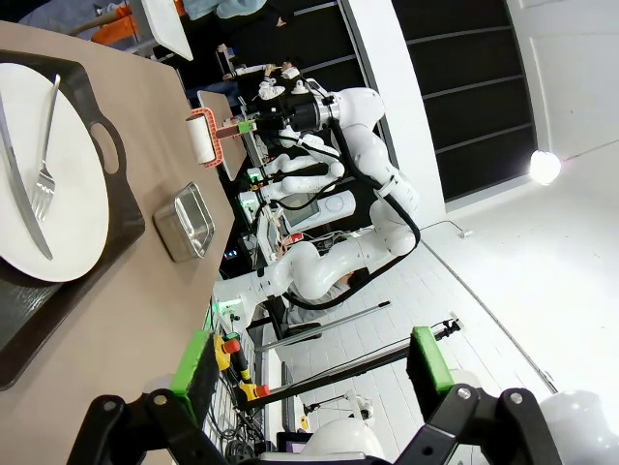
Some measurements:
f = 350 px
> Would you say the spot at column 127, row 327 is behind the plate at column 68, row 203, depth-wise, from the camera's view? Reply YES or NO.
YES
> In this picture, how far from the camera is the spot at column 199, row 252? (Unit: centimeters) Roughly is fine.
~64 cm
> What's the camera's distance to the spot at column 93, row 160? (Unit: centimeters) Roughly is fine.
~40 cm
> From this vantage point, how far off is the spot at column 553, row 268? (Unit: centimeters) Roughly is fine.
~325 cm
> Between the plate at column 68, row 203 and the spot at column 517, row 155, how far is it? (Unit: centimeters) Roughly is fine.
~650 cm
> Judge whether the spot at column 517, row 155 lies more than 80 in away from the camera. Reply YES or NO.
YES
